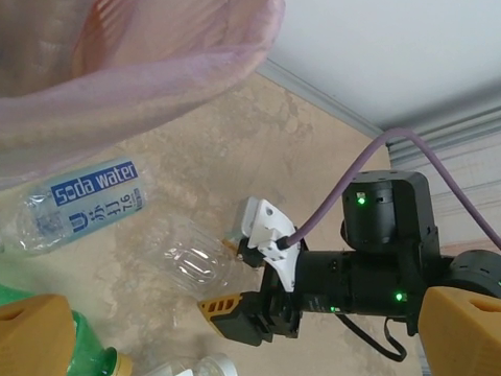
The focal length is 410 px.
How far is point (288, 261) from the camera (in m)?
0.361
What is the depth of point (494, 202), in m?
0.776
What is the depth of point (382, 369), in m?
0.641
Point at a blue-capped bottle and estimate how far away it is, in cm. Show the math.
Position in the image: (81, 201)
Endpoints: (38, 185), (65, 244)
Size in the image = √((65 - 38)² + (244 - 185)²) = 65 px
Actual size ≈ 5.0 cm
Distance from the camera = focal length × actual size / size in the image = 410 × 5.0 / 65 = 31.5 cm
